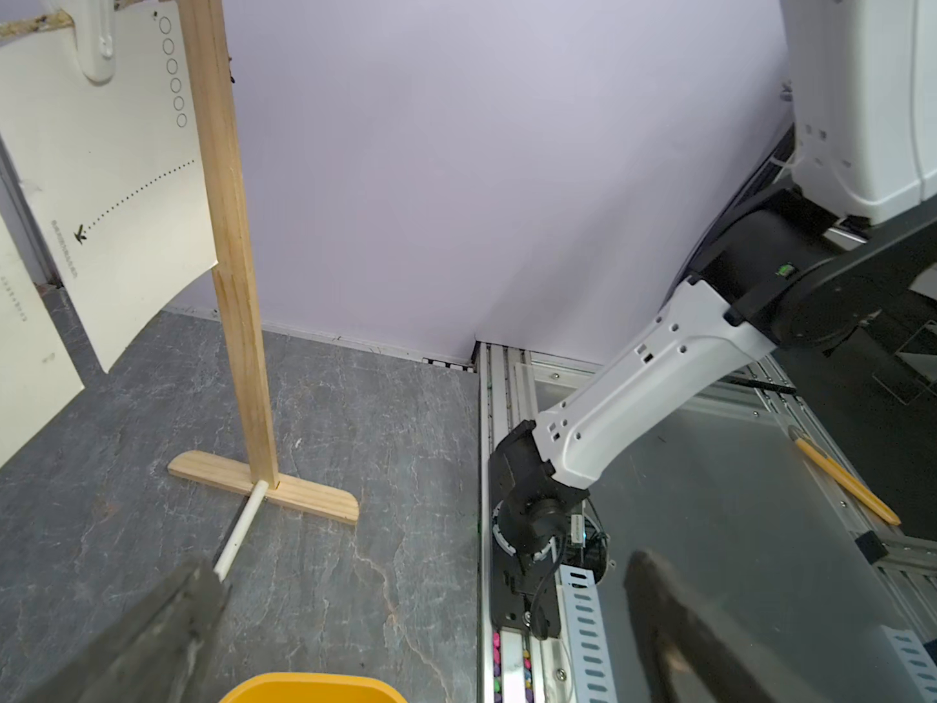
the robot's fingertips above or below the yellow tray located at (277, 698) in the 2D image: above
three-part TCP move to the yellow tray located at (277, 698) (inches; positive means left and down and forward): [4.2, 11.8, 4.7]
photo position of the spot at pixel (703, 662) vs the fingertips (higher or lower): lower
